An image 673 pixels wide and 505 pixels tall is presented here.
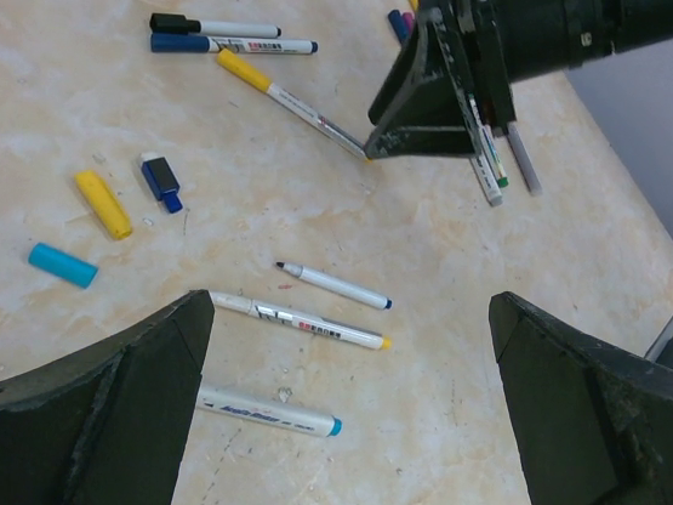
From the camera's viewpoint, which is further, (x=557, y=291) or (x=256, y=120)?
(x=557, y=291)

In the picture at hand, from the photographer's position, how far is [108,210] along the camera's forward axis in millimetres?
263

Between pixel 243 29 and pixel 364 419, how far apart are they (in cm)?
30.1

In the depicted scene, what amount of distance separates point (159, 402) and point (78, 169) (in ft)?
0.69

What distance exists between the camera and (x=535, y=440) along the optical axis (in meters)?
0.11

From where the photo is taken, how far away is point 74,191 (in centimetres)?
26.8

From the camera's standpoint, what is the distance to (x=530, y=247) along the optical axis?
1.500 ft

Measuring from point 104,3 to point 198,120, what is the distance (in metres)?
0.10

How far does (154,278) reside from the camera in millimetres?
271

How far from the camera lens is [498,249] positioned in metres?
0.43

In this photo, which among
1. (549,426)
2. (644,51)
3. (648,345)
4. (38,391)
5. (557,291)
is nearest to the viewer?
(38,391)

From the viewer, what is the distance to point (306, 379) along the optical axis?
29.2cm

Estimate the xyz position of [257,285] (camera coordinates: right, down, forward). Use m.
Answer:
(-0.049, 0.021, 0.300)

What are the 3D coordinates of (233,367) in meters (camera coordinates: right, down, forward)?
(-0.059, 0.066, 0.274)

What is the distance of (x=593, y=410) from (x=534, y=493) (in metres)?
0.04

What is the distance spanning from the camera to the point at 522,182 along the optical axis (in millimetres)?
493

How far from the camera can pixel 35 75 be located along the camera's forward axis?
0.923ft

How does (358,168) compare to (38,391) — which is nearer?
(38,391)

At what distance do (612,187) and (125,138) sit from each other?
1.876 feet

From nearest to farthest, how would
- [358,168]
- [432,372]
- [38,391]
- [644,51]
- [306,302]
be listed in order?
[38,391]
[306,302]
[432,372]
[358,168]
[644,51]

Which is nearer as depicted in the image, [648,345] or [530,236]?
[530,236]

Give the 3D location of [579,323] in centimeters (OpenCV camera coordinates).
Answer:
(23.4, 6.8, 44.9)

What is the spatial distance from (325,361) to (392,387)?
2.06 inches
